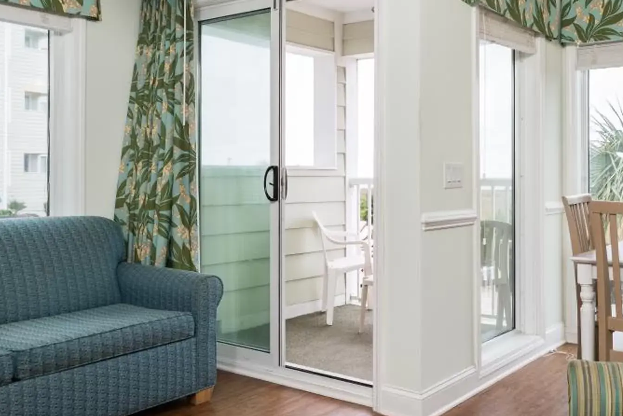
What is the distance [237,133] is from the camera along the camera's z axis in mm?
3981

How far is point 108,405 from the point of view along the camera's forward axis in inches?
122

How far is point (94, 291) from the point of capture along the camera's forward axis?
3.62 metres

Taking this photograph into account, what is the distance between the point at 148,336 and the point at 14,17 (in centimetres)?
179

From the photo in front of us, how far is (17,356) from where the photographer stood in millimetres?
2821

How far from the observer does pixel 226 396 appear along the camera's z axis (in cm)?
362

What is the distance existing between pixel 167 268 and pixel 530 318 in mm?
2256

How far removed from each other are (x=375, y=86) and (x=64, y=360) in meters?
1.77

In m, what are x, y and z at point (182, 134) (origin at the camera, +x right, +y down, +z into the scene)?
(-0.70, -0.42, 3.92)

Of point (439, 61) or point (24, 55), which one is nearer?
point (439, 61)

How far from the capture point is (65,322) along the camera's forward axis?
324 centimetres

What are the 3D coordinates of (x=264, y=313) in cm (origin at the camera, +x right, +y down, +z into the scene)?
(-25, 59, 394)

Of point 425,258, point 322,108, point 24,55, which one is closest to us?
point 425,258

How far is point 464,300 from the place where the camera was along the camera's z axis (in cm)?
342

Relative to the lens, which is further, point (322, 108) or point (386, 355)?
point (322, 108)

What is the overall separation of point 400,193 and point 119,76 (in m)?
1.95

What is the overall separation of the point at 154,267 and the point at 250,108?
1.01 m

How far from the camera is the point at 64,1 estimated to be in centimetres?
377

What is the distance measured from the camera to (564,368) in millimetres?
3913

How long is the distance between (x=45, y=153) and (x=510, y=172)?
2716mm

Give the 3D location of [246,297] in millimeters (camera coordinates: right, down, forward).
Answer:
(-352, 504, 4011)

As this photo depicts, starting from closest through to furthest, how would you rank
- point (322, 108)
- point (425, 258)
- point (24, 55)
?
point (425, 258) → point (24, 55) → point (322, 108)

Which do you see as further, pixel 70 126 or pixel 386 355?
pixel 70 126
